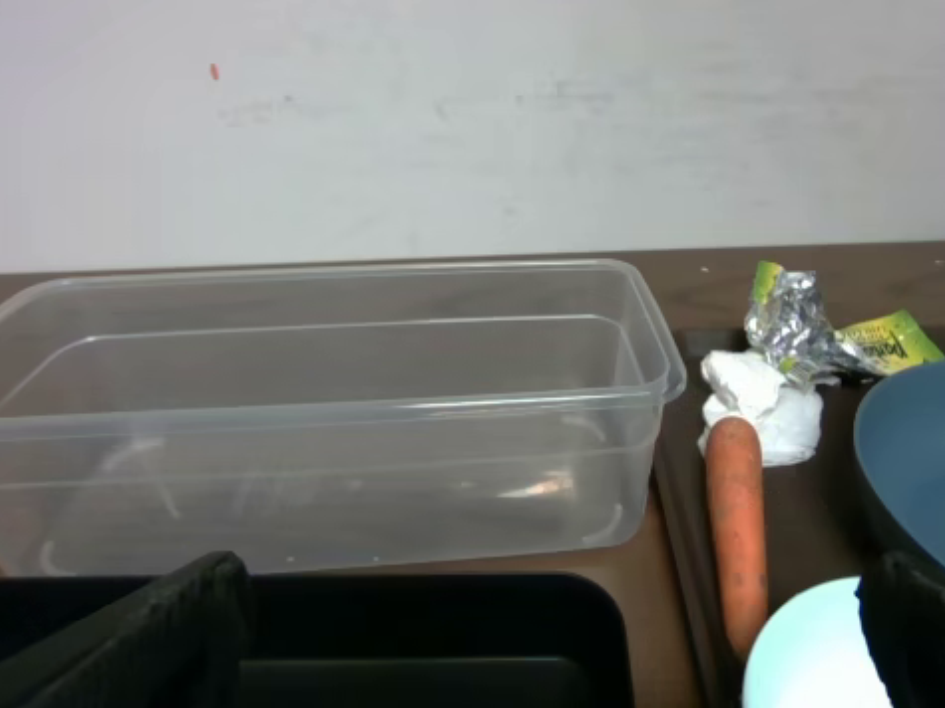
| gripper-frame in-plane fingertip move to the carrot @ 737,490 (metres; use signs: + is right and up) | +0.084, -0.120 |
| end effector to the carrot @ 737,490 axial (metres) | 0.180 |
